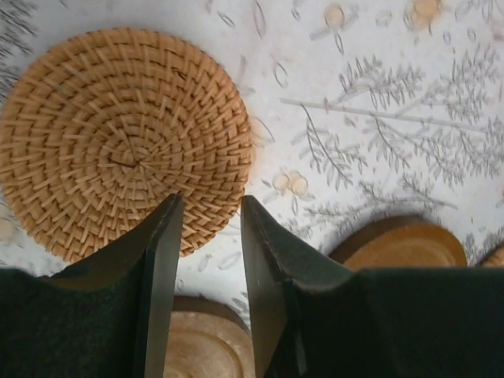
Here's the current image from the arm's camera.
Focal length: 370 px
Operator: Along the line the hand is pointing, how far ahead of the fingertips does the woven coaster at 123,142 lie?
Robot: 1.0 cm
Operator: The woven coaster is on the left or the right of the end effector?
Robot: left
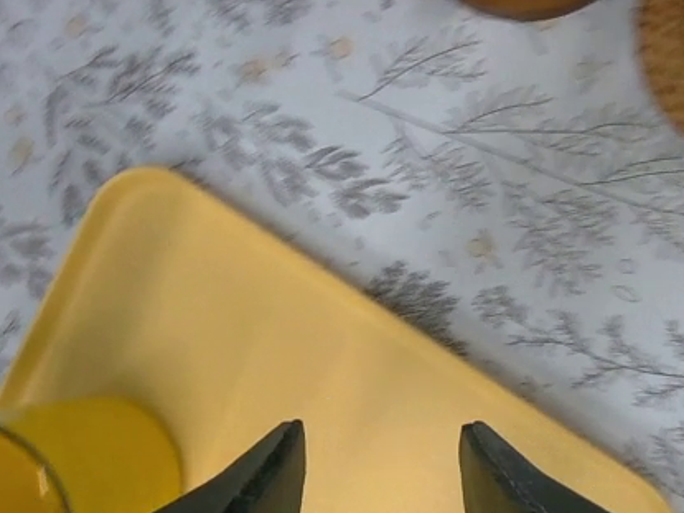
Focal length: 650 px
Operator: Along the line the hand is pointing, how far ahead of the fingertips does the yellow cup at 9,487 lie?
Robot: 5.4 cm
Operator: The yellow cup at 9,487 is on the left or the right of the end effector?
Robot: left
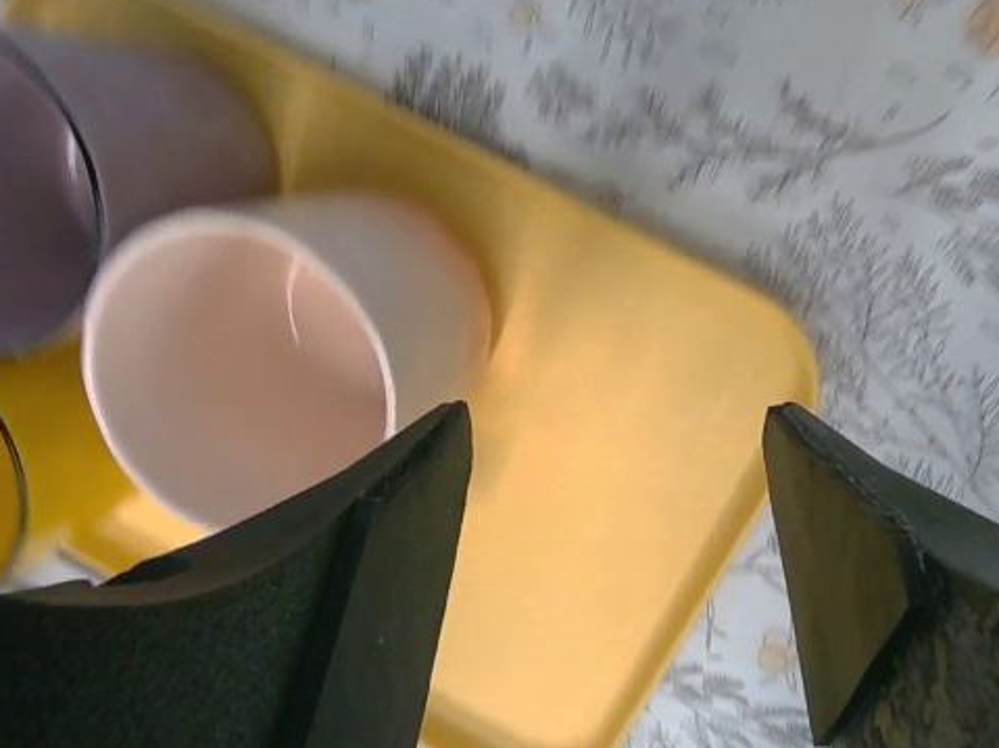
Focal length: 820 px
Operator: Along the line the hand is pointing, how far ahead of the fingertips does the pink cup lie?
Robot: 7.3 cm
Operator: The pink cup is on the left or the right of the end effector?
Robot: left
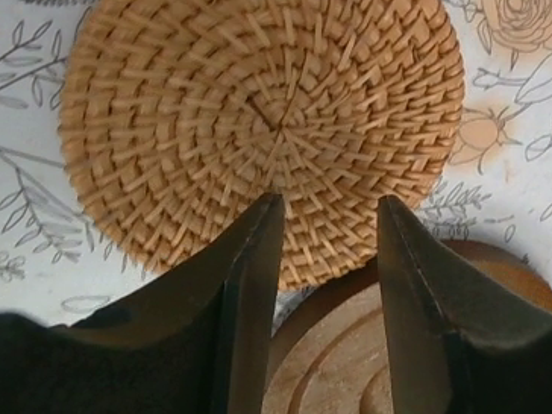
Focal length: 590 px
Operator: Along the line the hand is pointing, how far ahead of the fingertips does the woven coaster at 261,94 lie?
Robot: 1.5 cm
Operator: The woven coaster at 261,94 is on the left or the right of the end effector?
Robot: left
